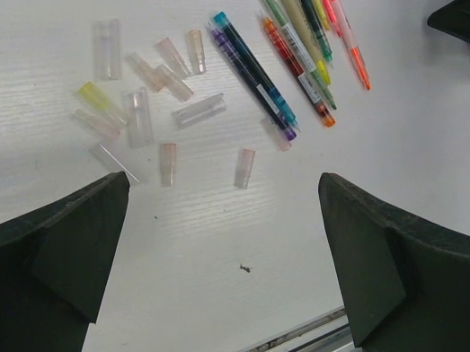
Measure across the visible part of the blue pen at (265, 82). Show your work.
Physical span ≈ 11.6 cm
Opposite edges: (217, 14), (296, 126)
Span in pixels = √((296 - 217)² + (126 - 14)²) = 137 px
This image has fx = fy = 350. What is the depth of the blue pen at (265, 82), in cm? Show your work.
Distance = focal length · physical span / span in pixels = 350 · 11.6 / 137 = 29.6 cm
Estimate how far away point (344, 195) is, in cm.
11.9
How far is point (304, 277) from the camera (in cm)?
32.7
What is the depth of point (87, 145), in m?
0.247
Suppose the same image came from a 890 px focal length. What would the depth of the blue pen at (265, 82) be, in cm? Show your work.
Distance = focal length · physical span / span in pixels = 890 · 11.6 / 137 = 75.4 cm
